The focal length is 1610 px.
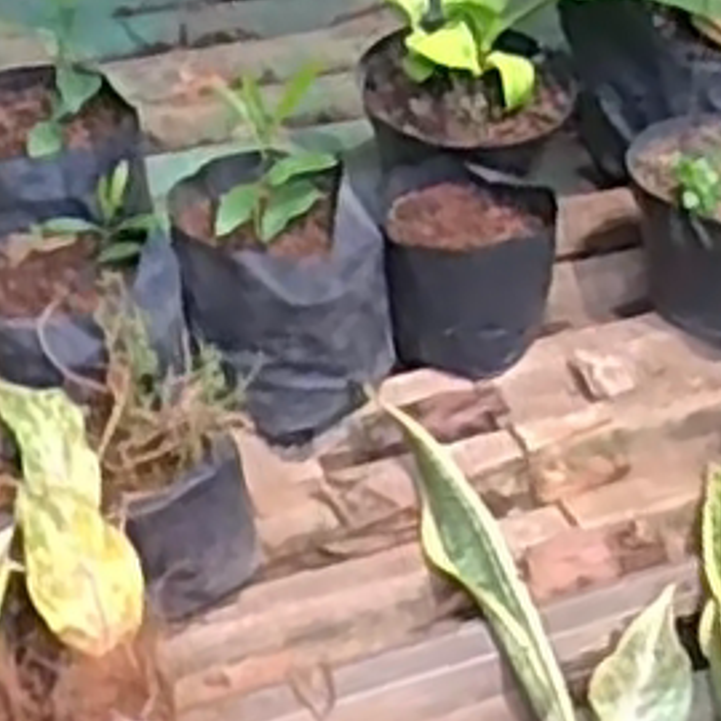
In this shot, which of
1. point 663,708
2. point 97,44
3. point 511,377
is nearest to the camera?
point 663,708

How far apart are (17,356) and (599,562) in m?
0.40

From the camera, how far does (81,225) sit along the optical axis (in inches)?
43.92

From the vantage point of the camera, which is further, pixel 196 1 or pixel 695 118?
pixel 196 1

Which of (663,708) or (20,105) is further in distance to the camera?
(20,105)

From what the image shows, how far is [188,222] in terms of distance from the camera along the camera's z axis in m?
1.14

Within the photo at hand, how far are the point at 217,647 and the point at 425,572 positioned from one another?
0.468 ft

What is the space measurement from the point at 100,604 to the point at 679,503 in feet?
1.37

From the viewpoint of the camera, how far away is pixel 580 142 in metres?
1.43

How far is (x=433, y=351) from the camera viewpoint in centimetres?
121.5

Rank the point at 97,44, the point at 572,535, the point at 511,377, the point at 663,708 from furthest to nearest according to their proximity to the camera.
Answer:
1. the point at 97,44
2. the point at 511,377
3. the point at 572,535
4. the point at 663,708

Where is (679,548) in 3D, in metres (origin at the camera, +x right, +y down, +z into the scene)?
(0.213, 0.126, 1.073)

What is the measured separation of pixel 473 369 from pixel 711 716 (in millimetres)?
358

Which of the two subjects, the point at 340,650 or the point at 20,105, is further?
the point at 20,105

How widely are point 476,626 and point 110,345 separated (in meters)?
0.29

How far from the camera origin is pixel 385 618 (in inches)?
41.64

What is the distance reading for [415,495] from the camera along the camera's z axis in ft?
3.66

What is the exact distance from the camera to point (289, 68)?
1497 millimetres

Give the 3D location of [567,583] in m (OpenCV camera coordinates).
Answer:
(0.138, 0.149, 1.078)

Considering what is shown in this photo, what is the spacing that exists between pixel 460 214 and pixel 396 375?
0.13m

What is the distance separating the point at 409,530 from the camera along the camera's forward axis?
109.6cm

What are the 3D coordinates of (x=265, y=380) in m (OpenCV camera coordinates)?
(-0.066, 0.014, 1.136)

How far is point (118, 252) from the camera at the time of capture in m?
1.12
